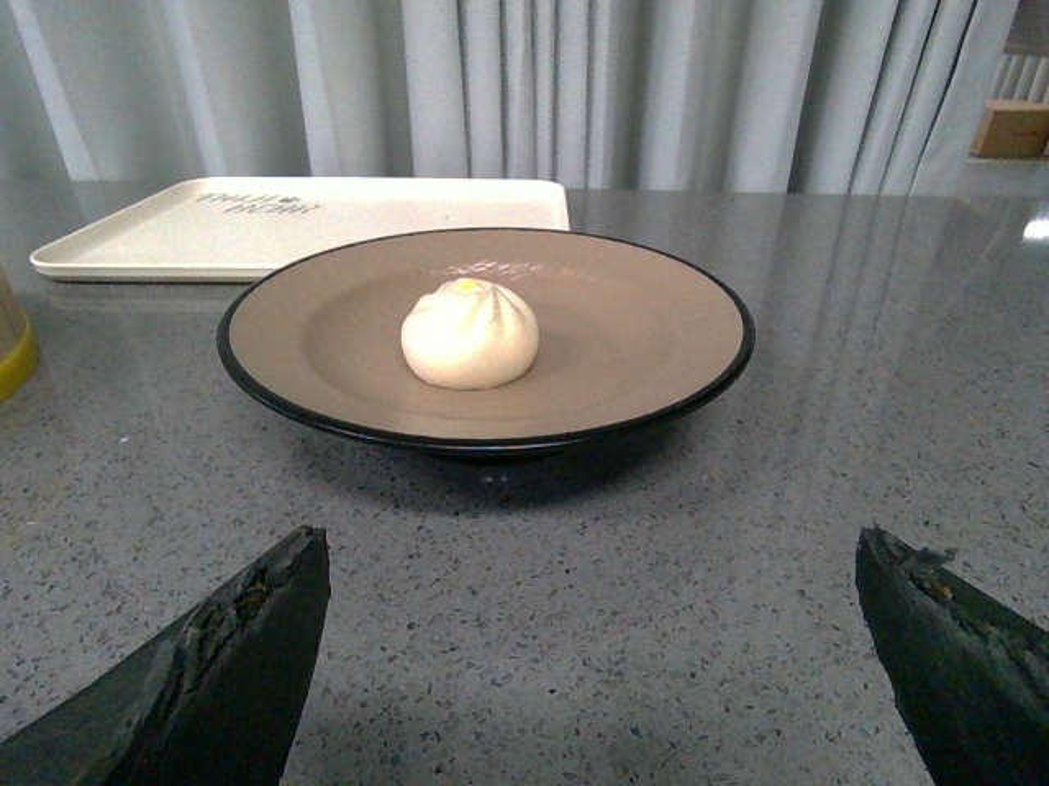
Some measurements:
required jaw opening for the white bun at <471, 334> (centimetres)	5.8
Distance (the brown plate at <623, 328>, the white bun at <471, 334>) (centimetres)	9.2
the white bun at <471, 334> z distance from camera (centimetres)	25.7
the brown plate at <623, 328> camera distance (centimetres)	31.7
